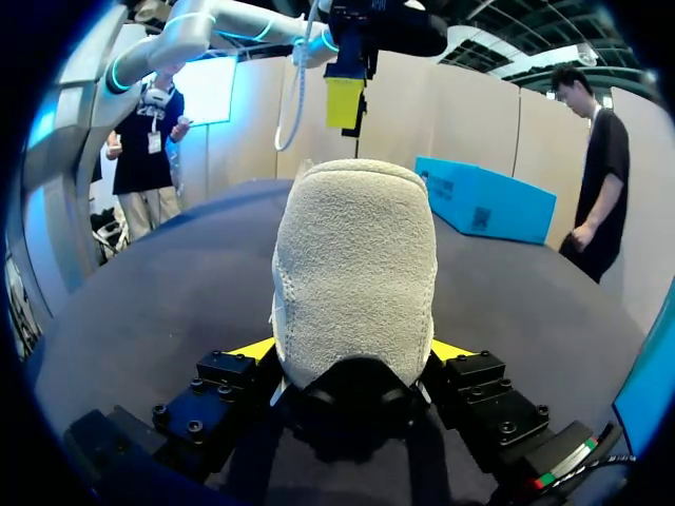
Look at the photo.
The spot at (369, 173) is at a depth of 8.6 centimeters.
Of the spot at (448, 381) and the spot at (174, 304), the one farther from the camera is the spot at (174, 304).
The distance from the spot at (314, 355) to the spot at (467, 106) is 209.3 centimeters.
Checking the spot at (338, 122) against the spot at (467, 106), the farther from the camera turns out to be the spot at (467, 106).
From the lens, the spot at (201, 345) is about 13.0 centimeters away.
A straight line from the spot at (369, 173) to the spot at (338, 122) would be 7.8 centimeters long.
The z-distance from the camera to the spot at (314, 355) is 8.3 centimeters.
